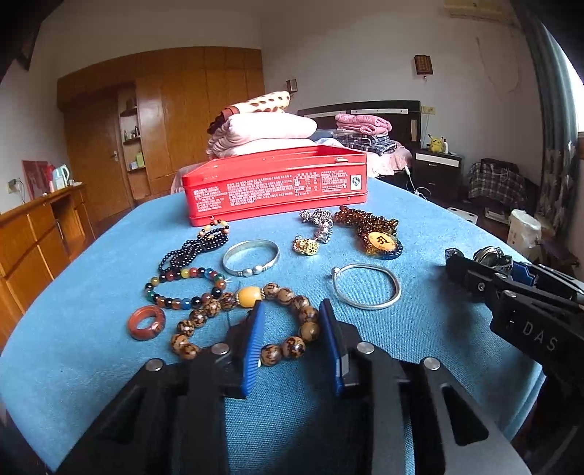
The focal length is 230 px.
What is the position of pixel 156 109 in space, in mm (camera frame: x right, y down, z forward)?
(-2021, -2065, 2388)

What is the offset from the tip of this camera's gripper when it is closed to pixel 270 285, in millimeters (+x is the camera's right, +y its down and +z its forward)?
(-14, -11, 10)

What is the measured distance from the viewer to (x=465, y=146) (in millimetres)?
1633

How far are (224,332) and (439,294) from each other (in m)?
0.138

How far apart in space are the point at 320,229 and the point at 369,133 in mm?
1750

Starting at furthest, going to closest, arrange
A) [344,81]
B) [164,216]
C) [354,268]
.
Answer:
1. [344,81]
2. [164,216]
3. [354,268]

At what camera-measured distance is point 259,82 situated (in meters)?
3.259

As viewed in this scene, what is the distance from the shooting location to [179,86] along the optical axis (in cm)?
244.0

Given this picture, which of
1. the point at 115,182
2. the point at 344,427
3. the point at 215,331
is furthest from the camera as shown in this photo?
the point at 115,182

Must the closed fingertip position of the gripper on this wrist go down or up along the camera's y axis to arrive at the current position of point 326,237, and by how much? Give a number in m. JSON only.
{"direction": "up", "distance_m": 0.045}

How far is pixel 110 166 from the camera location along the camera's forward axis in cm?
256.7

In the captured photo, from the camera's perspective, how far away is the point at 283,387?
87 mm

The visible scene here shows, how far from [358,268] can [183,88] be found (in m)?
3.842

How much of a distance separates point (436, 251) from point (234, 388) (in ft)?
0.609

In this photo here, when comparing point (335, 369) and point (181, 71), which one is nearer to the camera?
point (335, 369)

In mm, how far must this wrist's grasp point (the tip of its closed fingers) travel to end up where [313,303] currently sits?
15

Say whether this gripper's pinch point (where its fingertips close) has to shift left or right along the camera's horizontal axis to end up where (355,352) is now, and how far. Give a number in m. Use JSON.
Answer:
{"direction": "right", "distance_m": 0.023}

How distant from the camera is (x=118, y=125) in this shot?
92.92 inches

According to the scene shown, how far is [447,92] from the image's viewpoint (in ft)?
4.865

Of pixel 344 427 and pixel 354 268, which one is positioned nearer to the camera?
pixel 344 427

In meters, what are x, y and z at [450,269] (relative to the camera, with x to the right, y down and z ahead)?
(0.109, 0.014, 0.126)

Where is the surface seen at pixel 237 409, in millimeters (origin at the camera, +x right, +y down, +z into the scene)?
(-24, 69, 76)

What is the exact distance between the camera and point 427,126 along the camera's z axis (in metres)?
1.852

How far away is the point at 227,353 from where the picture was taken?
73 millimetres

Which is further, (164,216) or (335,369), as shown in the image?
(164,216)

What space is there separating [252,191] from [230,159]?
23.6cm

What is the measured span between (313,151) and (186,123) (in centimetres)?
335.6
